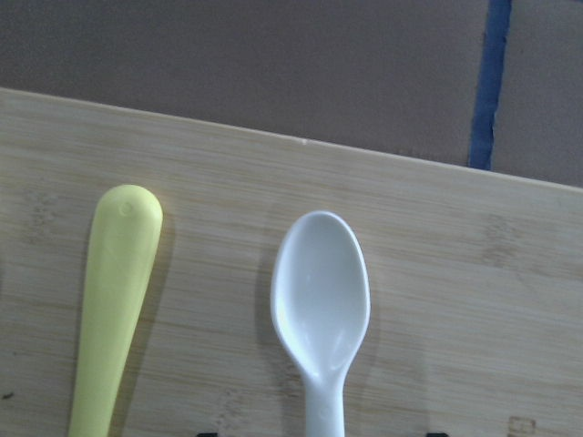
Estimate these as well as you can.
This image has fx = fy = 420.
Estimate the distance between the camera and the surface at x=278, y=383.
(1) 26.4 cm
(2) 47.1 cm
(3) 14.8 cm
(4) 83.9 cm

3

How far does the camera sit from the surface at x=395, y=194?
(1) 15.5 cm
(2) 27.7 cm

1

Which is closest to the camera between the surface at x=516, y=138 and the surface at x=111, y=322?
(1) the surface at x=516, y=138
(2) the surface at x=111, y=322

2

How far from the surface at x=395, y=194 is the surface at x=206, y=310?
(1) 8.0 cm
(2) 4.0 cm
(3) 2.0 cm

1

